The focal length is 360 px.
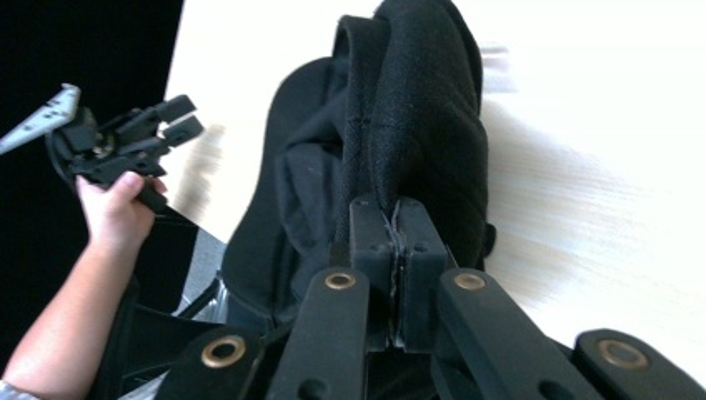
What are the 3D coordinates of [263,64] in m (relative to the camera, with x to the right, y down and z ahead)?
(-0.097, -0.149, 0.396)

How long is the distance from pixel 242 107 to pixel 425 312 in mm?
392

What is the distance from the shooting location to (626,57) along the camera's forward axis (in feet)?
0.61

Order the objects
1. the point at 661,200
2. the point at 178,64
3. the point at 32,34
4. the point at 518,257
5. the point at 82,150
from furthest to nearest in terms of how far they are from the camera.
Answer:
the point at 32,34 > the point at 178,64 > the point at 82,150 > the point at 518,257 > the point at 661,200

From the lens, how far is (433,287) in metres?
0.08

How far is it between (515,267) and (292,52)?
0.947ft

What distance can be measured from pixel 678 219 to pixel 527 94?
0.326 feet

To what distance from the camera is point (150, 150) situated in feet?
1.28

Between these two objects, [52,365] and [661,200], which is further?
[52,365]

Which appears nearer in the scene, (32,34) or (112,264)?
(112,264)

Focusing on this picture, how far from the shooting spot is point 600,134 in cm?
19.1

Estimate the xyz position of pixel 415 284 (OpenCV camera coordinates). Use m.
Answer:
(0.014, 0.018, 0.079)

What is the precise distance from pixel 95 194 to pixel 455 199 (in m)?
0.41

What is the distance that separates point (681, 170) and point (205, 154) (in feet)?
1.50

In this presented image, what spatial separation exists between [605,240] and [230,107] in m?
0.40

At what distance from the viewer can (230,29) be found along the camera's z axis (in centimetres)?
45.1

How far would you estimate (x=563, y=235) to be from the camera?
0.20 m

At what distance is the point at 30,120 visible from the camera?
1.165 ft

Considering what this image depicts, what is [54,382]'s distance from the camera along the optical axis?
42.7 cm

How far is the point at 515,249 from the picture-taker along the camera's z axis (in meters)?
0.21

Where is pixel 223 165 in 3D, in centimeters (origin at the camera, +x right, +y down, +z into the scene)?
(-15.5, -4.1, 43.6)

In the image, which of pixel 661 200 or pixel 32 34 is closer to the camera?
pixel 661 200

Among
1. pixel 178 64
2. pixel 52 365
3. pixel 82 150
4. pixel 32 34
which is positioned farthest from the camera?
pixel 32 34
